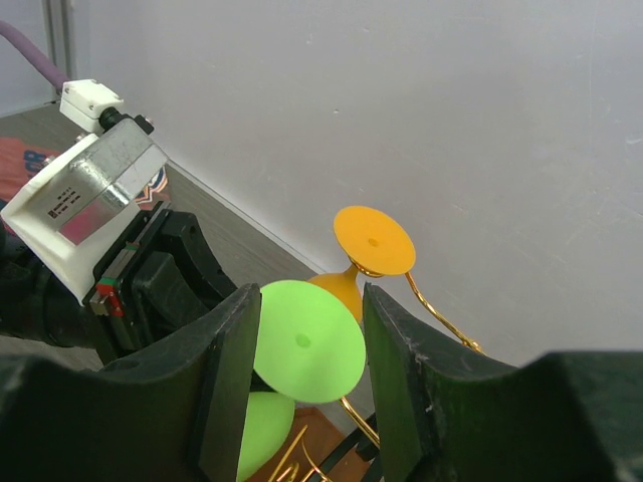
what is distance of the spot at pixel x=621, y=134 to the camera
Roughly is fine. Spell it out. Thirty-eight centimetres.
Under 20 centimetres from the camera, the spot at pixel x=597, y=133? No.
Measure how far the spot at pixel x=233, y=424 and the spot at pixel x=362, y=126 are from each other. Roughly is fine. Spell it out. Forty-five centimetres.
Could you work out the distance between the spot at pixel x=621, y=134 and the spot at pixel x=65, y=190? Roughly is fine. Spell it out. Forty-six centimetres.
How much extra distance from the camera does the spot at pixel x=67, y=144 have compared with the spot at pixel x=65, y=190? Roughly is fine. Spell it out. Forty-seven centimetres.
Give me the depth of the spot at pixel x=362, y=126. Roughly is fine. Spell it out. Fifty centimetres.
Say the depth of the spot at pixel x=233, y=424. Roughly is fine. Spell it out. Ten centimetres.
